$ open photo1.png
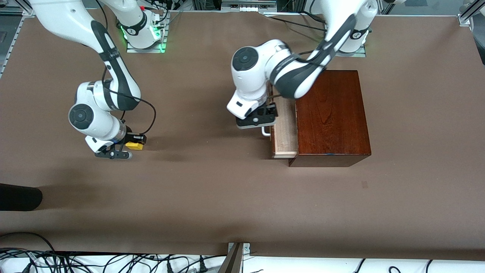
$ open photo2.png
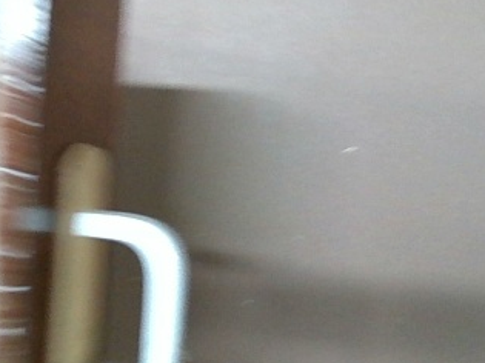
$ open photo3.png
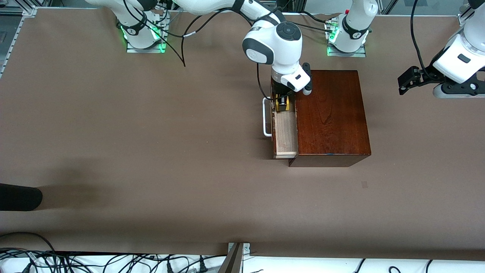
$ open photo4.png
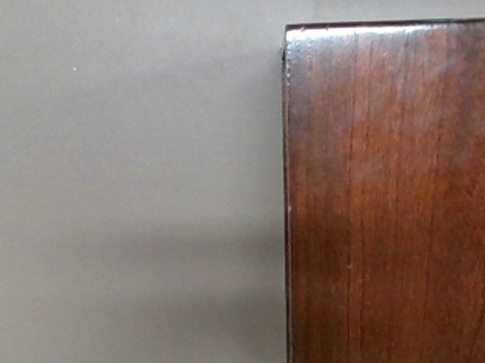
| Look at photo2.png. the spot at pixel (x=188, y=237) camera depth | 341 millimetres |
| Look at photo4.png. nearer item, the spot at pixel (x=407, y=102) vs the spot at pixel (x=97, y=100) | The spot at pixel (x=407, y=102) |
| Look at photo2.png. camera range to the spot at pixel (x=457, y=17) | 321 millimetres |
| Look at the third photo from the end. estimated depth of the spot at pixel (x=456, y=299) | 327 millimetres |
